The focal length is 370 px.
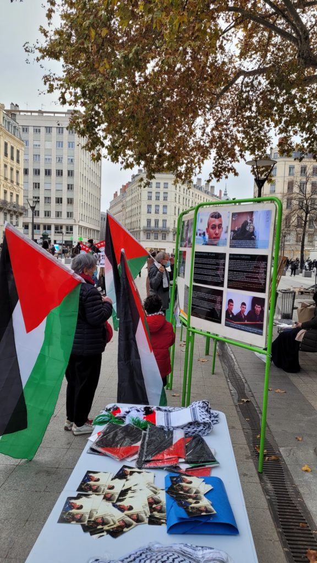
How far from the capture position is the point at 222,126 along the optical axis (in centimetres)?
1255

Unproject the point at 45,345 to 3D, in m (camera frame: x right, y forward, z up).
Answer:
(-0.98, 3.22, -0.56)

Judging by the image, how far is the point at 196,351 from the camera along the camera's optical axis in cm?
795

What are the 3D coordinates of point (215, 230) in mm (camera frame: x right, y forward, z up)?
(568, 3668, 513)

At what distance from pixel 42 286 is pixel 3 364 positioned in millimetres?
712

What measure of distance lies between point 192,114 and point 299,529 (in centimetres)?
957

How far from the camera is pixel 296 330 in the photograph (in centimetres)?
645

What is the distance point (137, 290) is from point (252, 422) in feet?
7.38

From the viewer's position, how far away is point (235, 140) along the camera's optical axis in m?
12.6

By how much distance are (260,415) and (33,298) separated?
3.31m

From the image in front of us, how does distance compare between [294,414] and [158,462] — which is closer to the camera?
[158,462]

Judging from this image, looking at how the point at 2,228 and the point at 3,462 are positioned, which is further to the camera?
the point at 2,228

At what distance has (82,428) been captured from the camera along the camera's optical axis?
405 centimetres

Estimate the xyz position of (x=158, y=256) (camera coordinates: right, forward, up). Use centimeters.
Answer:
(1, 782, 53)

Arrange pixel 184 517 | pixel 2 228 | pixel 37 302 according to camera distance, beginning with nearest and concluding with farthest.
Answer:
pixel 184 517
pixel 37 302
pixel 2 228

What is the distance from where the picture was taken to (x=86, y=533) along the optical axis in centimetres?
164

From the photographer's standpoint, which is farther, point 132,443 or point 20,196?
point 20,196

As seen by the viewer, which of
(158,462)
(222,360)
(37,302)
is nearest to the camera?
(158,462)

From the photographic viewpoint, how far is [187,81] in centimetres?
895

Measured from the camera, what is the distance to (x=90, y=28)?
21.5 ft

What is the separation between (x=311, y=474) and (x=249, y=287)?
190 centimetres

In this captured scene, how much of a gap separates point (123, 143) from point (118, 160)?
1.69 ft

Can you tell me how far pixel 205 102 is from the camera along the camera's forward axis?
1041 cm
